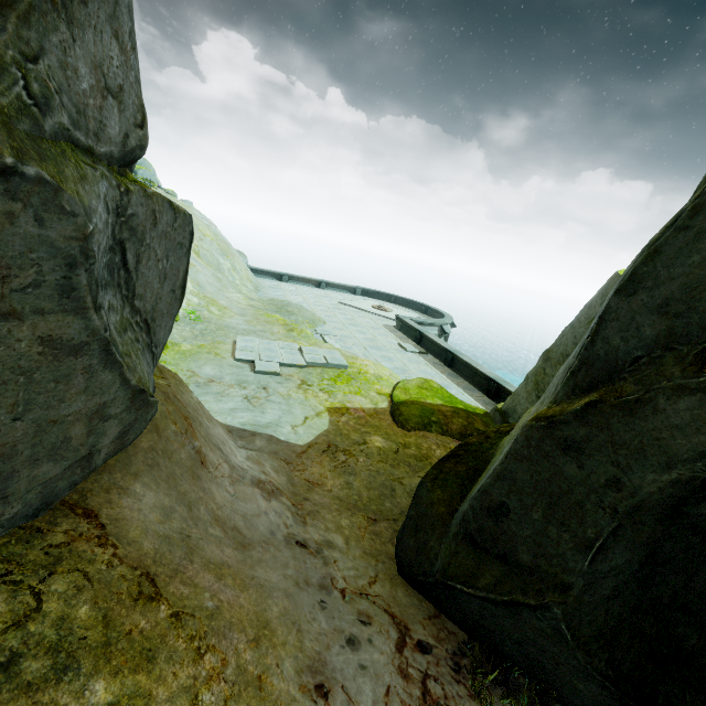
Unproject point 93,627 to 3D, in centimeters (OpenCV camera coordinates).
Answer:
(-165, 174, 224)

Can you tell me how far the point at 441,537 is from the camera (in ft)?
16.0

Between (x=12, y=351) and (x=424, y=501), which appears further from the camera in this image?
(x=424, y=501)

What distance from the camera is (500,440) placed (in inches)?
241

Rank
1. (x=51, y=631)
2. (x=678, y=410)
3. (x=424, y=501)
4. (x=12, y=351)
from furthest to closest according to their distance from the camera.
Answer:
(x=424, y=501)
(x=678, y=410)
(x=51, y=631)
(x=12, y=351)

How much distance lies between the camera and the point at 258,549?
13.8 feet

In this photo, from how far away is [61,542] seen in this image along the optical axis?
250 cm

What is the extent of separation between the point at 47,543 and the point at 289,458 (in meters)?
5.06

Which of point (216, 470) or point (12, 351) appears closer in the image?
point (12, 351)

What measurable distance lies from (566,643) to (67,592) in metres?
4.38

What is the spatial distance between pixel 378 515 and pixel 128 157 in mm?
6126

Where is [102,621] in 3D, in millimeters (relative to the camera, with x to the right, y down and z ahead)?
(-1634, 1749, 2299)

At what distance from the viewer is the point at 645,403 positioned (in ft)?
10.5

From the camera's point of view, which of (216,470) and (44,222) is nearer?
(44,222)

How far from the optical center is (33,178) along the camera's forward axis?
4.79 feet

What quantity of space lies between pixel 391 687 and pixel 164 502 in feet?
9.52

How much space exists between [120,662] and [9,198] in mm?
2714

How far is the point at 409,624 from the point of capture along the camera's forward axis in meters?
4.39

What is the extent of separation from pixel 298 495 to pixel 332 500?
0.63 meters

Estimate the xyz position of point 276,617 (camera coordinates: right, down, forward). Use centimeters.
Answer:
(-75, 257, 344)

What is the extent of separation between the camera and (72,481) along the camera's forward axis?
2436 millimetres

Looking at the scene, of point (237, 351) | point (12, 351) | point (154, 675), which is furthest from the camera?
point (237, 351)

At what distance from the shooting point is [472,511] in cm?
438
